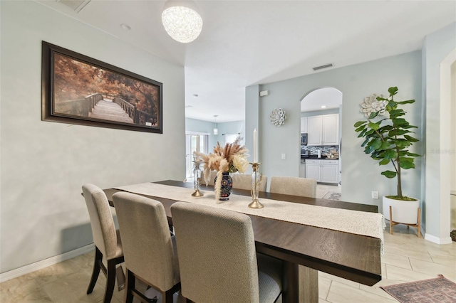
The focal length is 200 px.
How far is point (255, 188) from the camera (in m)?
1.36
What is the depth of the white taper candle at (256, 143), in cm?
132.5
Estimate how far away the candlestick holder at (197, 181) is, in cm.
171.5
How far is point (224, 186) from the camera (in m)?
1.53
